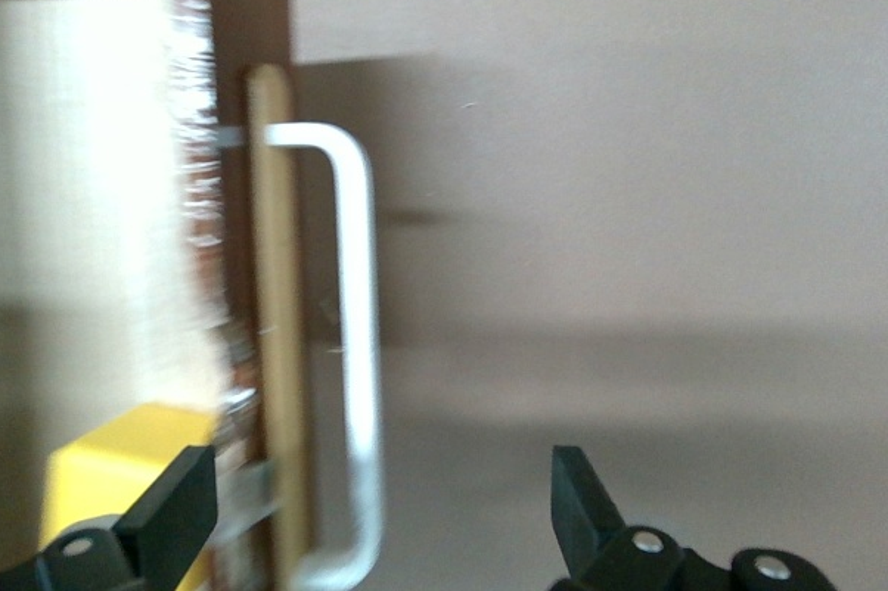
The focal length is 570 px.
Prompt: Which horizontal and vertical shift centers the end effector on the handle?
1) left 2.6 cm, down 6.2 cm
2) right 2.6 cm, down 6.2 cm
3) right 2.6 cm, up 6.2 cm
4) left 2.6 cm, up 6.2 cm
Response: 1)

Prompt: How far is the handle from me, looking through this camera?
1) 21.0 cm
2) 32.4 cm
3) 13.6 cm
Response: 1)

